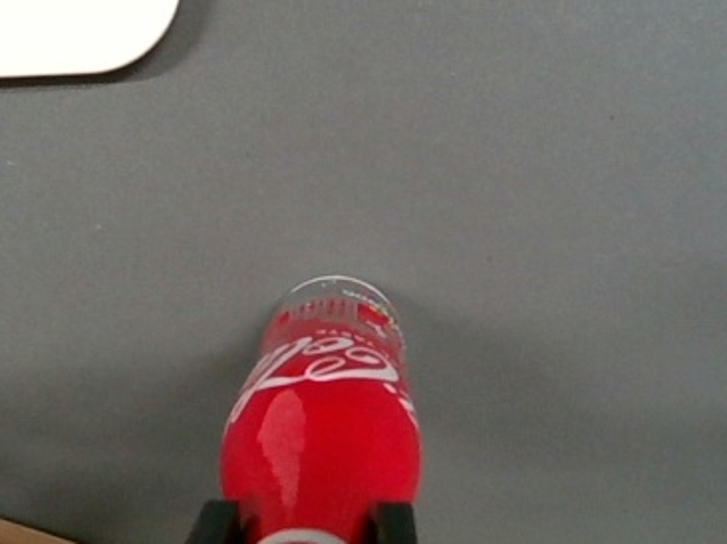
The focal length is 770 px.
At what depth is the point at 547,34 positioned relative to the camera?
0.910 feet

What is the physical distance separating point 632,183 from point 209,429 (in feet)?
0.624

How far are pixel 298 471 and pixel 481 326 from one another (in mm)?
151

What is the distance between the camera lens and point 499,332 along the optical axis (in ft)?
0.985

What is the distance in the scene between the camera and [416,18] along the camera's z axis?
0.275 metres

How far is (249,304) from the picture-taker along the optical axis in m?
0.296

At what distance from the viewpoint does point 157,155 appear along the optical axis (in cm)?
28.4

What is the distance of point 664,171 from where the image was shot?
288mm

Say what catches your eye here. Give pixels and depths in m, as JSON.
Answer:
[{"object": "coke bottle", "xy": [318, 431], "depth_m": 0.173}]

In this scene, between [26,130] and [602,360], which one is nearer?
[26,130]

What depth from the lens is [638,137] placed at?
0.286m

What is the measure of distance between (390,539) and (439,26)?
19.9cm

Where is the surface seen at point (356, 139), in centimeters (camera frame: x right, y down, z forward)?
(-0.3, -4.9, 28.4)

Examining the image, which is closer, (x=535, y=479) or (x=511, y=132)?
(x=511, y=132)

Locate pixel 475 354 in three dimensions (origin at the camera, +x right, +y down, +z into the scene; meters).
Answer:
(0.044, 0.032, 0.302)

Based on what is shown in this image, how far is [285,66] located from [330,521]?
0.180 m

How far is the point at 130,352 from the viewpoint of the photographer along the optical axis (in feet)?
0.981

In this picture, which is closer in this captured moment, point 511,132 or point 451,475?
point 511,132
